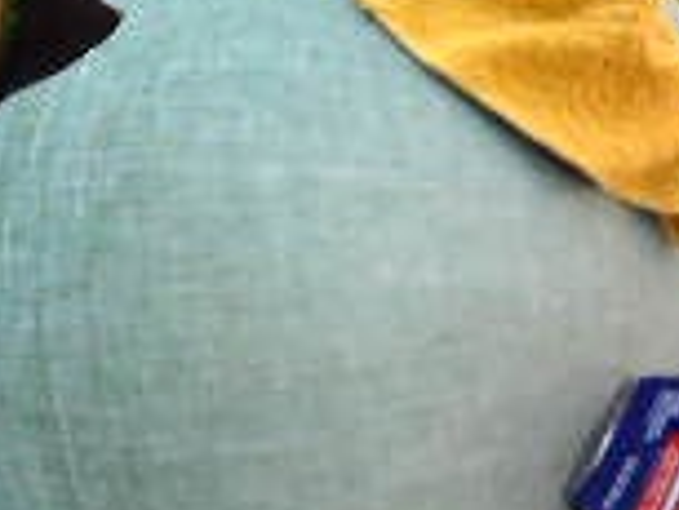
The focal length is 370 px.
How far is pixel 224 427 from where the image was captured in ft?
0.324

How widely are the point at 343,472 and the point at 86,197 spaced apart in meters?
0.123

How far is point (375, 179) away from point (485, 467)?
108mm

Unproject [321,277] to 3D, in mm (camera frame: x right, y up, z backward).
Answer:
(-5, -7, -110)

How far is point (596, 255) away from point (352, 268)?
4.02 inches

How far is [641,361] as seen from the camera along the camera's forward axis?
0.411ft

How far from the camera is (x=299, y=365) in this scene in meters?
0.107

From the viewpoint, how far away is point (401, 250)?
114mm

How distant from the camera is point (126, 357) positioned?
0.326 ft

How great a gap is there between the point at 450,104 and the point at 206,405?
0.434 feet

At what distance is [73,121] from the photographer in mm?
108

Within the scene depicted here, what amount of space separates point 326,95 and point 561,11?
0.101 meters

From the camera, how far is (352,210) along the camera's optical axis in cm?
11.4

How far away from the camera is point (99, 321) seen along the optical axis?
10.0cm

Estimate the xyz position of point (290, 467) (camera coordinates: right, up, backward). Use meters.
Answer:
(-0.016, -0.065, -0.099)

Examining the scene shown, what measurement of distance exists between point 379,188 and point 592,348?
10.7 cm

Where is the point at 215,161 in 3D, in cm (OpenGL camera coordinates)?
(-4.0, 3.0, -11.1)

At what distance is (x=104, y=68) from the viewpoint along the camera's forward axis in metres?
0.113
